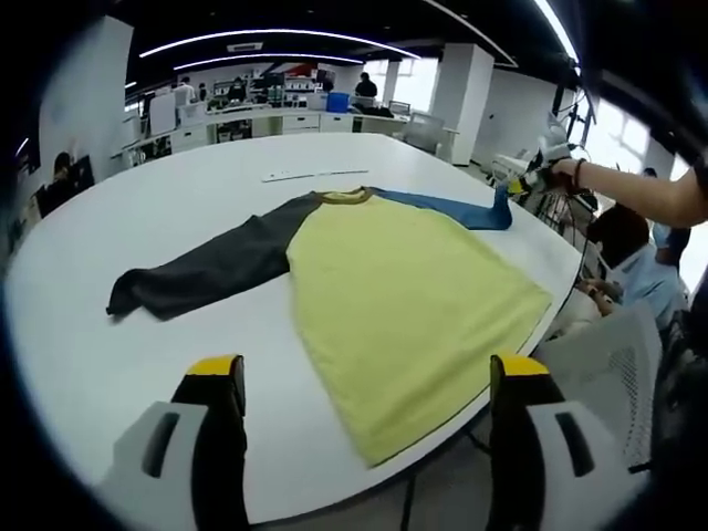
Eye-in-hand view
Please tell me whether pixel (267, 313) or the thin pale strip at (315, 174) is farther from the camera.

The thin pale strip at (315, 174), by depth.

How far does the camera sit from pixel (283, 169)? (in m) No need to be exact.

The depth is 0.56 m.

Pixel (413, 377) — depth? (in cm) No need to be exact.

It's roughly 20 cm from the lens.

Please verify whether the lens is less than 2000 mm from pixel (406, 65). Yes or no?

No

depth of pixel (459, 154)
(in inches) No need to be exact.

Around 160 in.

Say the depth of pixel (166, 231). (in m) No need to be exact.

That's 0.31 m.

